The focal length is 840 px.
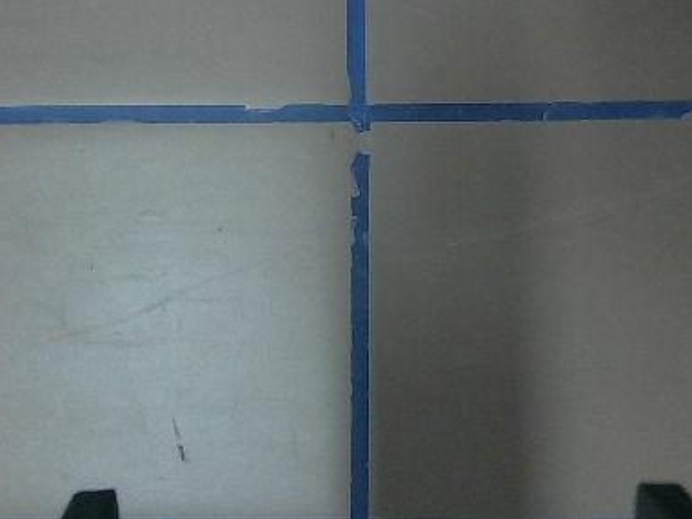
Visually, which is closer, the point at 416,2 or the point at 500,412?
the point at 416,2

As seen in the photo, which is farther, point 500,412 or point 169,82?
point 500,412

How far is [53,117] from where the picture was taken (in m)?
0.452

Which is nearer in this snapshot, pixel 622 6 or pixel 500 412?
pixel 622 6

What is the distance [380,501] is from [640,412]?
0.155m

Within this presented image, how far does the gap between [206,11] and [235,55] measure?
0.028 m

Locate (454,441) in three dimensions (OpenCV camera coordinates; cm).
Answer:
(6.1, 10.3, 48.9)

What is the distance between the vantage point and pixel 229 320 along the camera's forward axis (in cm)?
47.4

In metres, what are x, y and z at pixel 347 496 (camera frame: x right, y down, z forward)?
(0.001, 0.135, 0.493)

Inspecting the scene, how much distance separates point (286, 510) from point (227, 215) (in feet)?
0.570

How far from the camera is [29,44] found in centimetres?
44.5

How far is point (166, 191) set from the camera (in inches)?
18.14

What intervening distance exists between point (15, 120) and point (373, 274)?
0.215m

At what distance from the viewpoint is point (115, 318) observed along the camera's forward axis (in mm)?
472

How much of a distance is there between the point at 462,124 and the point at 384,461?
196 millimetres

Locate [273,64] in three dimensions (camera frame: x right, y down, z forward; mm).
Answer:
(-39, -106, 451)

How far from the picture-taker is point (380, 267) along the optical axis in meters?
0.471

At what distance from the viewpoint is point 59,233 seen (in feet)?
1.519

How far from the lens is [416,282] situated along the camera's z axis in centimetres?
47.3

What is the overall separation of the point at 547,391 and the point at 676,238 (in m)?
0.110

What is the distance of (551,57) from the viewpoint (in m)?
0.454
